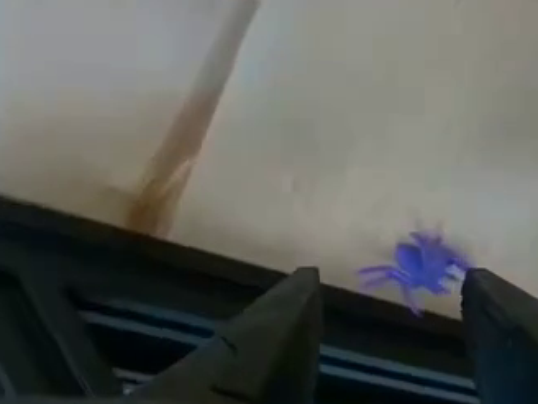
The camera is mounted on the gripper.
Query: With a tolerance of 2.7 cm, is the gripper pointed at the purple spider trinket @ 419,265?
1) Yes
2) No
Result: 1)
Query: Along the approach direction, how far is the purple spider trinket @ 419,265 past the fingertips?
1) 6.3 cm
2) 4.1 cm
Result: 2)
